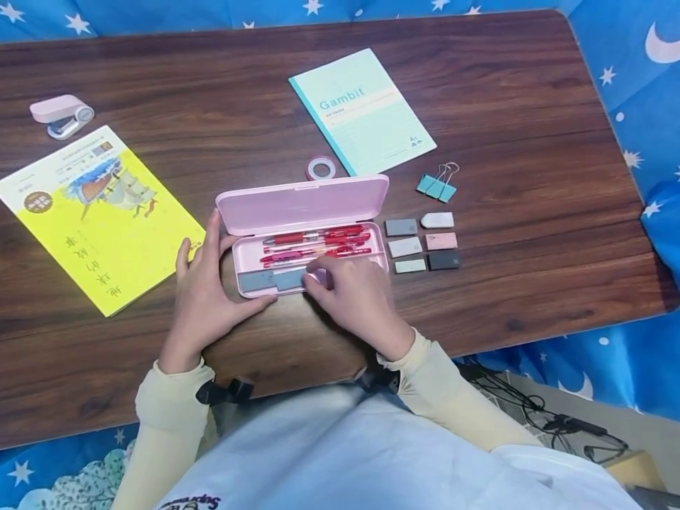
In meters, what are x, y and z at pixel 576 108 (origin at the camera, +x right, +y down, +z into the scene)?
(0.393, -0.272, 0.590)

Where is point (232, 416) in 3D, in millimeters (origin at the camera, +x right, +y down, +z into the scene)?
(-182, 302, 564)

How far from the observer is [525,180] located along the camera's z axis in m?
0.539

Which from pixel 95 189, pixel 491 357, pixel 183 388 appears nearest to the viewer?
pixel 183 388

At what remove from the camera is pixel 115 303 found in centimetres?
41.2

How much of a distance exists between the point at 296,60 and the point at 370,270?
15.68 inches

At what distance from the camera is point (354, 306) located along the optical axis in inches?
14.66

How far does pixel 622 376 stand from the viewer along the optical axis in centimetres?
60.8

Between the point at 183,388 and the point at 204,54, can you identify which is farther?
the point at 204,54

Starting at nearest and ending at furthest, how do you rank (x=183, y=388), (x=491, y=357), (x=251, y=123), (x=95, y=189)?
(x=183, y=388) < (x=95, y=189) < (x=251, y=123) < (x=491, y=357)

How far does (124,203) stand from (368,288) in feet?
1.132

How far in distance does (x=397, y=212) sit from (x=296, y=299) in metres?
0.202

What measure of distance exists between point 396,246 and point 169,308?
31.5 cm

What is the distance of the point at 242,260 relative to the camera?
1.447 feet

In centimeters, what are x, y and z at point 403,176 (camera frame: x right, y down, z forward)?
(9.5, -13.1, 51.5)

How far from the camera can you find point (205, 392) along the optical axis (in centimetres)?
36.8

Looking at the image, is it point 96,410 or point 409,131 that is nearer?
point 96,410

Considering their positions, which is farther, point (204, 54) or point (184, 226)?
point (204, 54)

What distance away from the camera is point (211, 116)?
0.491 meters

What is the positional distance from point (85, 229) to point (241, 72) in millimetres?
339

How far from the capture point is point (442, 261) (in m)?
0.487

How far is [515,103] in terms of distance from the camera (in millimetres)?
567

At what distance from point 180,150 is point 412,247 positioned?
1.194ft
